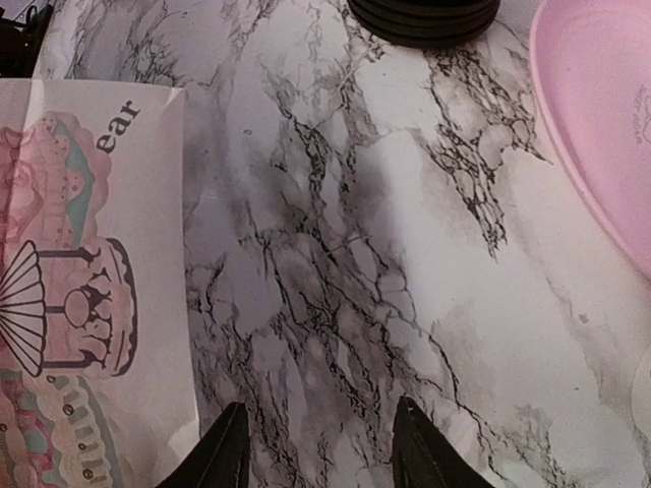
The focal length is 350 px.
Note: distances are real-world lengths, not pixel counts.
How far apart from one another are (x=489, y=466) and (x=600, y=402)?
0.063 meters

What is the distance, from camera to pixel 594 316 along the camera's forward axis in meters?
0.128

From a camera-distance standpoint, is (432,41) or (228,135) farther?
(228,135)

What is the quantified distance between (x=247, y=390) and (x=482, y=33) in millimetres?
223

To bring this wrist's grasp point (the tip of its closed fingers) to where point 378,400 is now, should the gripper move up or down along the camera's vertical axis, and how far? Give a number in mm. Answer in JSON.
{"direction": "down", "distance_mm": 20}

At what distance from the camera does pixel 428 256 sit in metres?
0.154

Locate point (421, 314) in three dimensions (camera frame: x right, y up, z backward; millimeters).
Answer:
(47, -33, -150)

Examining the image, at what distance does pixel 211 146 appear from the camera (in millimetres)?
194

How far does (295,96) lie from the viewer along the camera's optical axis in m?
0.186

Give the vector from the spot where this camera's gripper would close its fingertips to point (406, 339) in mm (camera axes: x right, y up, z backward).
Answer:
(39, 8, -56)

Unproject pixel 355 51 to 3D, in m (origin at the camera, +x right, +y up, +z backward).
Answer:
(0.022, 0.110, -0.182)

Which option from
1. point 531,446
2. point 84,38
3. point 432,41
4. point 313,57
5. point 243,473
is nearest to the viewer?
point 243,473

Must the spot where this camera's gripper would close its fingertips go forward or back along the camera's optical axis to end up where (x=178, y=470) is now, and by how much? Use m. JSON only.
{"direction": "back", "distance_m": 0.035}

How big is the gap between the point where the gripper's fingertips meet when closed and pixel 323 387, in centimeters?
6.3

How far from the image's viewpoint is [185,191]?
0.193 meters

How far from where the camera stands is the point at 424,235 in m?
0.156

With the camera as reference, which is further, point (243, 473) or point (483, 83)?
point (483, 83)

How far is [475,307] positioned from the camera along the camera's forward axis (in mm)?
144

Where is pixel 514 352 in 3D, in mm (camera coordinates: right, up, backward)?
(89, -50, -136)

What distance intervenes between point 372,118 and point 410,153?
1.08 inches

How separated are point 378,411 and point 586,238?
5.08 inches

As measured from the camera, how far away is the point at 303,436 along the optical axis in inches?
6.01

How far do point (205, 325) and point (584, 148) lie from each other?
21.6cm

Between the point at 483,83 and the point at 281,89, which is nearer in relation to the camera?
the point at 483,83

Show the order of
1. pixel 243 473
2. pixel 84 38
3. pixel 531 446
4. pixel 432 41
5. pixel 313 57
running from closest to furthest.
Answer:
1. pixel 243 473
2. pixel 531 446
3. pixel 432 41
4. pixel 313 57
5. pixel 84 38

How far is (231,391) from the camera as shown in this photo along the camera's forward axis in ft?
0.542

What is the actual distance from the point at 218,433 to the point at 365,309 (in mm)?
96
